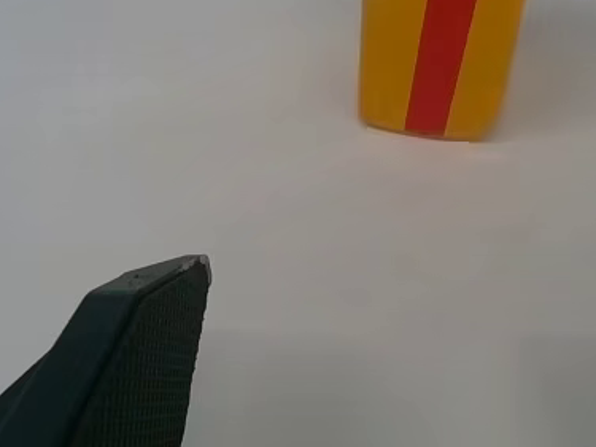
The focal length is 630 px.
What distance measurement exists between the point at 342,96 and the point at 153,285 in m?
0.127

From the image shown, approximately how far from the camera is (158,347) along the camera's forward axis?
8.1cm

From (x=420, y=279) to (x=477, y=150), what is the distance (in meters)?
0.054

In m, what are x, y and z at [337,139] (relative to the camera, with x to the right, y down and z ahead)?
(0.012, -0.025, 0.185)

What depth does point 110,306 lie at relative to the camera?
77 millimetres

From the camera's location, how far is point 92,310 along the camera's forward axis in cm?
7.7

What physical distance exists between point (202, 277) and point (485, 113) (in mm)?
106

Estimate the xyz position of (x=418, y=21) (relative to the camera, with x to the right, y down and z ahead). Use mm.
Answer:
(30, -51, 155)

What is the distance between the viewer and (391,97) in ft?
0.571

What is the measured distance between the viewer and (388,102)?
17.5 centimetres

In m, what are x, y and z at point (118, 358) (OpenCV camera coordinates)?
(-0.019, 0.015, 0.070)

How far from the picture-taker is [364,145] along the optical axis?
0.601 ft

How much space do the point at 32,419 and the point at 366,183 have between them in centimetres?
12.3

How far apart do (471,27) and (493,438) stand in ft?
0.321

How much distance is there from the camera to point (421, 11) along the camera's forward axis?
153mm

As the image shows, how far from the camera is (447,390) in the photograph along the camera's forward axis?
0.401 ft

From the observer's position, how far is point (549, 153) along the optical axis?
0.179 m
